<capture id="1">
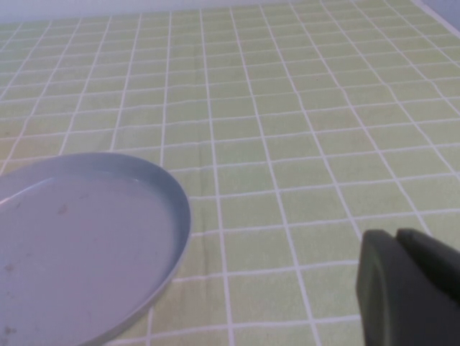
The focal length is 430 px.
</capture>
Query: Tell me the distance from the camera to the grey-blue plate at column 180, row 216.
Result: around 341 mm
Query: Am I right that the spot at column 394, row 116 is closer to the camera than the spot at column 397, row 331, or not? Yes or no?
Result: no
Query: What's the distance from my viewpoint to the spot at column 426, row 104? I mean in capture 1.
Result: around 461 mm
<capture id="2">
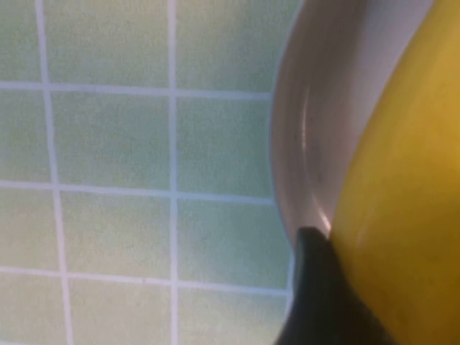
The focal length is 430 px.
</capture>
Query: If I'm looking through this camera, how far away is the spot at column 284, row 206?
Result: around 177 mm
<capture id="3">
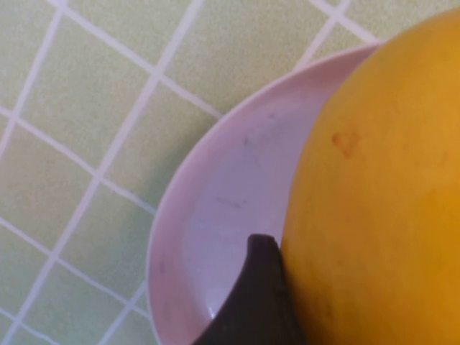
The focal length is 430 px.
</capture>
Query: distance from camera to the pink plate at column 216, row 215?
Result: around 166 mm
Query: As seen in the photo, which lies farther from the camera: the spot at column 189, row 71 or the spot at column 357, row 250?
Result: the spot at column 189, row 71
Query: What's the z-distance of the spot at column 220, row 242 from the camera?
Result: around 171 mm
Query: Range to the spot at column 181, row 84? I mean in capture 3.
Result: around 151 mm
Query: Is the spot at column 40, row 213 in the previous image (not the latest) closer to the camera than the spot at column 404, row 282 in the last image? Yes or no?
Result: no
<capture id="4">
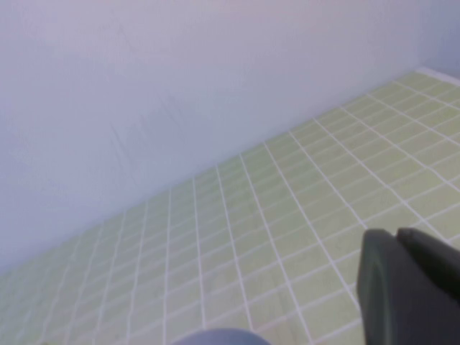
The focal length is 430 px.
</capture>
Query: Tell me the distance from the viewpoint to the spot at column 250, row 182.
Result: around 692 mm
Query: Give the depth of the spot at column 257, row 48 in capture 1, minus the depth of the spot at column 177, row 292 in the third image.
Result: 426 mm
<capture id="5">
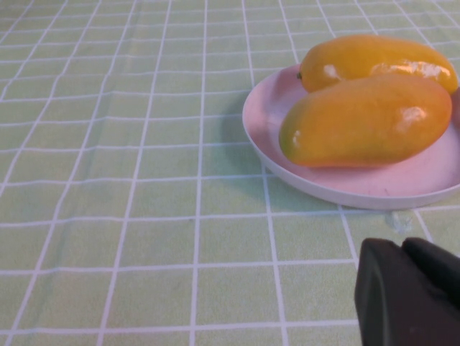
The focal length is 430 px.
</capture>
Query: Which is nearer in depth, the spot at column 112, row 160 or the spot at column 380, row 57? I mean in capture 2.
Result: the spot at column 380, row 57
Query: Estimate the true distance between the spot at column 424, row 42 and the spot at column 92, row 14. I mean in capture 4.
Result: around 534 mm
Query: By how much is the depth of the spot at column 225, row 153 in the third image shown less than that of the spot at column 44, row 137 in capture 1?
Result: 301 mm
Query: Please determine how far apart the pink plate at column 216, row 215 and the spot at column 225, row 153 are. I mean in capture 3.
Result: around 27 mm
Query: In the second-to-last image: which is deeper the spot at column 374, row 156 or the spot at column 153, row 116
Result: the spot at column 153, row 116
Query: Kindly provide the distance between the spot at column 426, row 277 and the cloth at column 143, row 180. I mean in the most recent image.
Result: around 251 mm
